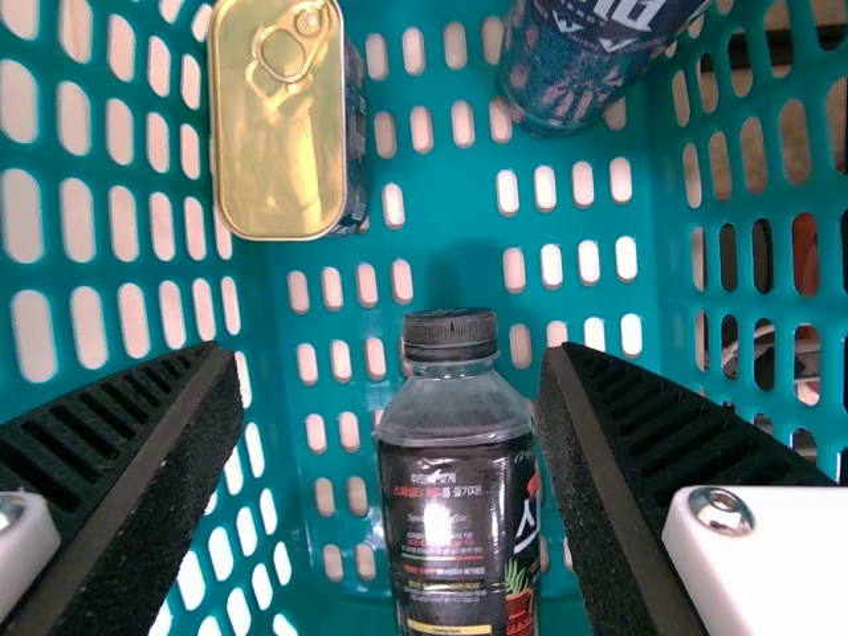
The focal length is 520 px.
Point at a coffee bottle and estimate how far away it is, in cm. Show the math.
Position in the image: (459, 509)
Endpoints: (379, 480), (537, 469)
Size in the image = √((537 - 379)² + (480 - 469)²) = 158 px
Actual size ≈ 6.2 cm
Depth = focal length · actual size / size in the image = 520 · 6.2 / 158 = 20.4 cm
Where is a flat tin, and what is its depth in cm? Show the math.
Position in the image: (277, 119)
Endpoints: (211, 121), (364, 118)
Size in the image = √((364 - 211)² + (121 - 118)²) = 153 px
Actual size ≈ 6.4 cm
Depth = focal length · actual size / size in the image = 520 · 6.4 / 153 = 21.8 cm
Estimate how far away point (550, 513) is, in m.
0.262
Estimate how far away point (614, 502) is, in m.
0.074
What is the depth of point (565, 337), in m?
0.255
